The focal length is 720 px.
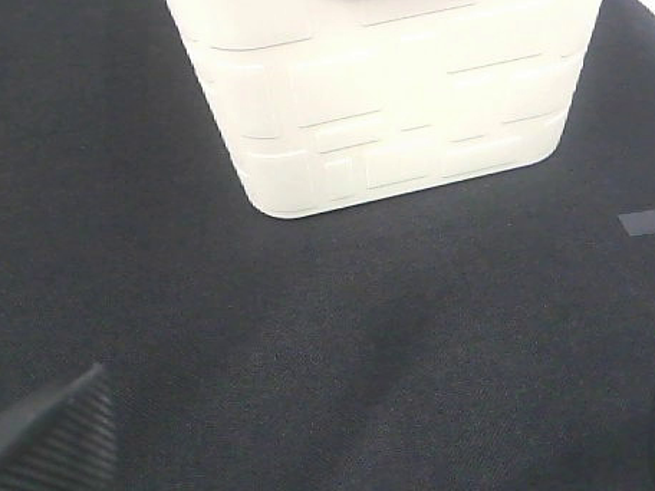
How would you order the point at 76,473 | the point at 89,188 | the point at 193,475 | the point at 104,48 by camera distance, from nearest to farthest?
the point at 76,473 < the point at 193,475 < the point at 89,188 < the point at 104,48

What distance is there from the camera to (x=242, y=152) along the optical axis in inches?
16.86

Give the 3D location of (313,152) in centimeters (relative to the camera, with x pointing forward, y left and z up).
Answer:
(42.8, 0.8, 5.5)

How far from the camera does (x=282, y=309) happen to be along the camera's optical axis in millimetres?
435

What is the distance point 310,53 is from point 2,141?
29.8 centimetres

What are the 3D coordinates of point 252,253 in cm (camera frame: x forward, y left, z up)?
(46.4, 4.8, -0.5)

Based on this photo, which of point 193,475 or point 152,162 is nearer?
point 193,475

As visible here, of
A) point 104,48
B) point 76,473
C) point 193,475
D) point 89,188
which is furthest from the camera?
point 104,48

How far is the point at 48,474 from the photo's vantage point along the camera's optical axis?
0.302 ft

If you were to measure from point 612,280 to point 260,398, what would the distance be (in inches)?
8.60

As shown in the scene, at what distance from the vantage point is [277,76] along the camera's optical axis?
372mm

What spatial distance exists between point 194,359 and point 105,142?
20.4cm

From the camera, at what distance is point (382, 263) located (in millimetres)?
450

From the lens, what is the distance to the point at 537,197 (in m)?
0.471

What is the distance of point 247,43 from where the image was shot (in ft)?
1.154

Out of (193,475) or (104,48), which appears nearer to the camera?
(193,475)

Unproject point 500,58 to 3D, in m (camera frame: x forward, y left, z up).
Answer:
(0.394, -0.097, 0.105)

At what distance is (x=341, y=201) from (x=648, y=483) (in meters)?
0.243

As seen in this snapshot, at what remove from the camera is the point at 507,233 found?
0.454 m

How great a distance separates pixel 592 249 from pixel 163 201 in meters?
0.285

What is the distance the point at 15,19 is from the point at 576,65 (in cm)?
48.7

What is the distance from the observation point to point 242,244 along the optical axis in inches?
18.46

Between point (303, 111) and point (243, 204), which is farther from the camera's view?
point (243, 204)
